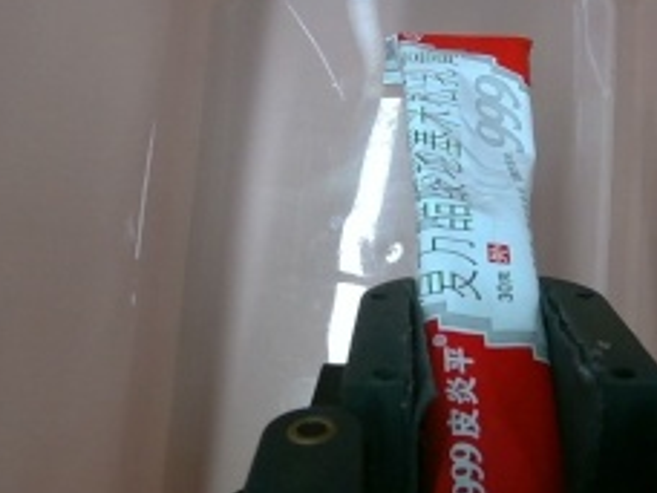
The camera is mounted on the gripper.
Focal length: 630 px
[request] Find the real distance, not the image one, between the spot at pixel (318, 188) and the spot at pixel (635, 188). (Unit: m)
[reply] 0.104
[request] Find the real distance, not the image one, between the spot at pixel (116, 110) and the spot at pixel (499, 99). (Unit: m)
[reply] 0.122
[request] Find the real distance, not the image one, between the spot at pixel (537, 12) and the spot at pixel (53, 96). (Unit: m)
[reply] 0.150
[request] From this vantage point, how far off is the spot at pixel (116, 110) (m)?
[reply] 0.198
